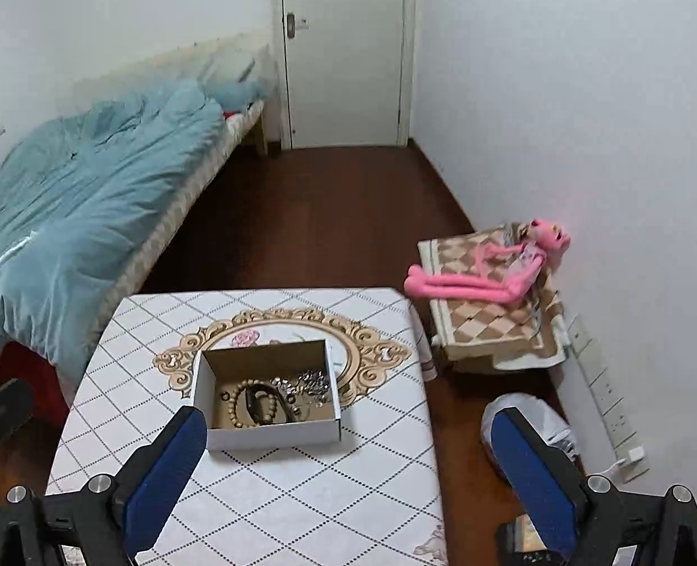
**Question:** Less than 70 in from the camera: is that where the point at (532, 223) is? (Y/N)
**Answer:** Y.

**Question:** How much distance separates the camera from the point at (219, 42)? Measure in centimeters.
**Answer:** 175.2 cm.

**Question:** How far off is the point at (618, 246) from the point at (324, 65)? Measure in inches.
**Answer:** 85.1 in.

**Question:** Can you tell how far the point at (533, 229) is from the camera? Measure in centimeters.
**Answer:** 82.6 cm.

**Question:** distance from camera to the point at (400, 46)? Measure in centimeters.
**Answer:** 195.5 cm.

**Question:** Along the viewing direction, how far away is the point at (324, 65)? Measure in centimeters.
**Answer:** 204.2 cm.

